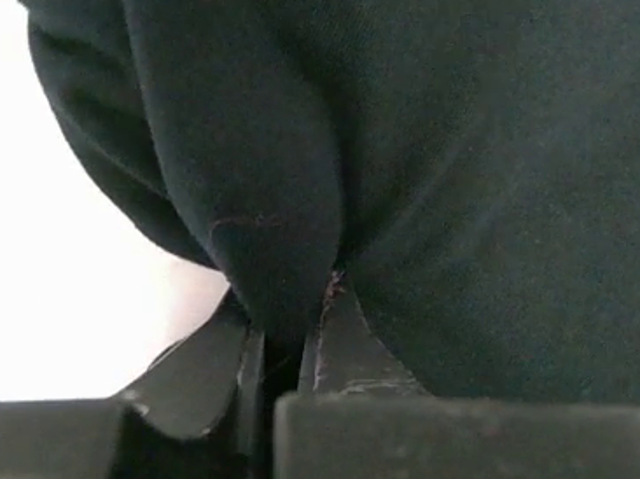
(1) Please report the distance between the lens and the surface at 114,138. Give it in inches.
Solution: 5.3 inches
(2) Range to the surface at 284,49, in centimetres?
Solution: 13.6 centimetres
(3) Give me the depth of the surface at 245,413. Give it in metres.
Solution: 0.077 metres
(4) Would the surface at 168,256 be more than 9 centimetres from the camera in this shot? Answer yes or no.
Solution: Yes
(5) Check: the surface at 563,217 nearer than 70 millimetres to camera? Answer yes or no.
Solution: No
